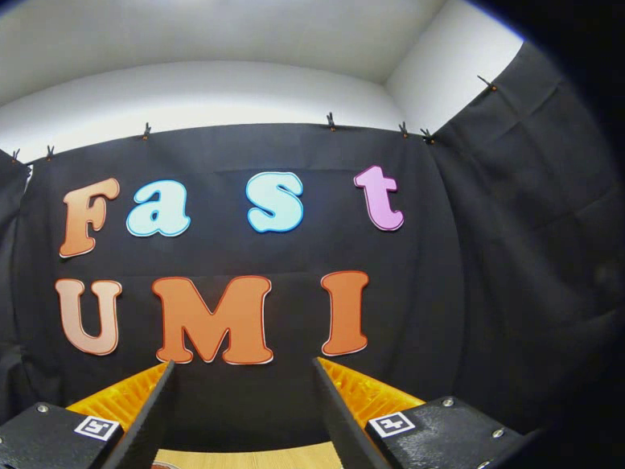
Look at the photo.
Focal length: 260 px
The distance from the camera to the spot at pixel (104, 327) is 57.0 cm.
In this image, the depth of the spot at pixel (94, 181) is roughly 70.9 cm.
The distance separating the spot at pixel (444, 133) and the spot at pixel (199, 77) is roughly 150.7 cm.
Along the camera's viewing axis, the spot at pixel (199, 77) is 133.4 cm out.
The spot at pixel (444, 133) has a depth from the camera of 110.1 cm.
